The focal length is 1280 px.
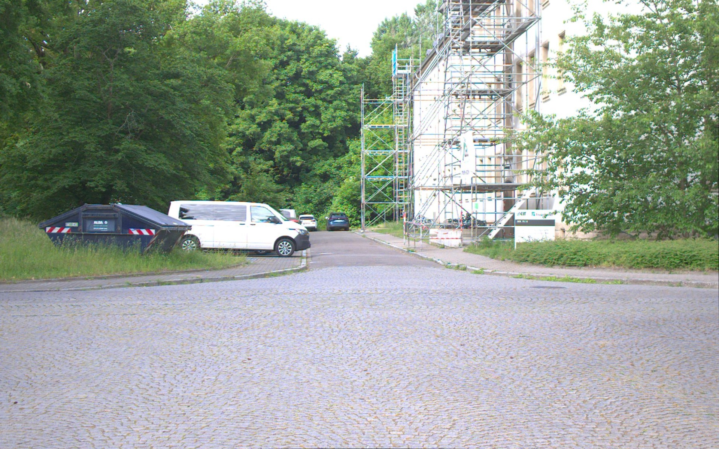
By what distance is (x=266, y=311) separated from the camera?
18.9 meters

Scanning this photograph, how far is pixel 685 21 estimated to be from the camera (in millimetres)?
32239

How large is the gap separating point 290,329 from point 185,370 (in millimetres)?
4140

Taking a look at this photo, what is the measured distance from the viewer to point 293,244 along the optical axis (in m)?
45.8

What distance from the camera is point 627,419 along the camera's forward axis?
30.4 feet

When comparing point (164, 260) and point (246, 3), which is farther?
point (246, 3)

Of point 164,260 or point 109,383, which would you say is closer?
point 109,383

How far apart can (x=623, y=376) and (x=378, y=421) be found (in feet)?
11.4

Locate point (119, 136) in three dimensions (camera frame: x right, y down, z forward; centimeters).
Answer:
(-1139, -399, 6145)

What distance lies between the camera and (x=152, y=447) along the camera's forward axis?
8091mm

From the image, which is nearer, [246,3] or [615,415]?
[615,415]

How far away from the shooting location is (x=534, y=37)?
174ft

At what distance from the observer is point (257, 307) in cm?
1963

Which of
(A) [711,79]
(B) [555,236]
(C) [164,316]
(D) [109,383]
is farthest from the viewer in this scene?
(B) [555,236]

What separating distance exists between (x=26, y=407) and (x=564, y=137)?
2629cm

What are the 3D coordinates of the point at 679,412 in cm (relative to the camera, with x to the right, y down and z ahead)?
(244, 145, 970)

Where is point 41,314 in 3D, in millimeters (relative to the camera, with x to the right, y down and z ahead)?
(-4480, 1339, 18215)

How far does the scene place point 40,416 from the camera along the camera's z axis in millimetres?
9379

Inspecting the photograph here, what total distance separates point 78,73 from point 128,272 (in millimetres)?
31891

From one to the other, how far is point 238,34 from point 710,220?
149 feet

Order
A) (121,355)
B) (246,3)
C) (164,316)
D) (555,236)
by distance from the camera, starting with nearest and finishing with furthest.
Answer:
(121,355) → (164,316) → (555,236) → (246,3)

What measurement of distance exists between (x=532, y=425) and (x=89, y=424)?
3118 mm

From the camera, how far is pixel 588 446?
829cm
